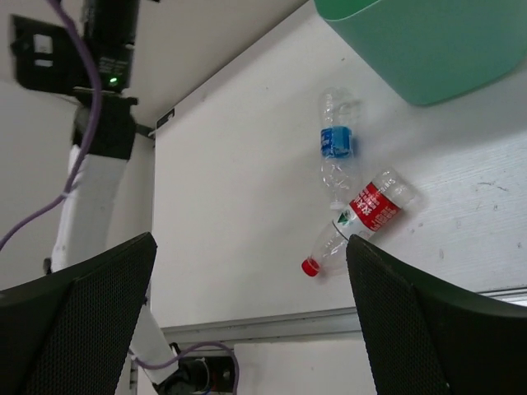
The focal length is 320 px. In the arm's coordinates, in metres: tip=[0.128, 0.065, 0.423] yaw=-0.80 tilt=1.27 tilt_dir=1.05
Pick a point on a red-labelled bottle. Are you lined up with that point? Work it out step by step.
Red-labelled bottle: at (372, 208)
Going straight down, the gripper lands at: (458, 276)
Offset right in the picture ~ -0.090 m
Offset up in the picture ~ 0.101 m
Picture right, in the arm's axes = (cos(yaw), sin(yaw)) = (cos(-0.80), sin(-0.80)) = (0.697, -0.717)
Picture up, in the arm's axes = (-sin(yaw), cos(yaw)) = (0.717, 0.697)
Move = offset right * picture right + offset up * picture up = -0.090 * (0.697, -0.717) + 0.101 * (0.717, 0.697) = (0.010, 0.135) m
New position = tip + move = (0.128, 0.065) + (0.010, 0.135) = (0.138, 0.200) m
Length of the move = sqrt(0.010**2 + 0.135**2) = 0.135 m
Lined up (within 0.02 m)? 0.135 >= 0.02, so no
